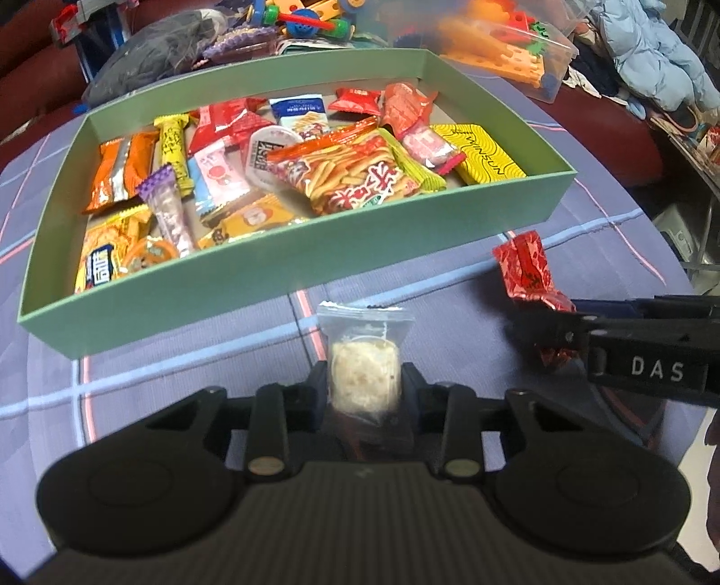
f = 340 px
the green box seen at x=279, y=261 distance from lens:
167 millimeters
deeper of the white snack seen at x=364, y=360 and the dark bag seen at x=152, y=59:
The dark bag
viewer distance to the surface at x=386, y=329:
159 millimeters
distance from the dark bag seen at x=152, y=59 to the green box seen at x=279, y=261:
459 millimeters
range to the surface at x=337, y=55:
289 millimeters
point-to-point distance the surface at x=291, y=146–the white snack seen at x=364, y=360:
157 millimeters
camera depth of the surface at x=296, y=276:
185 millimeters
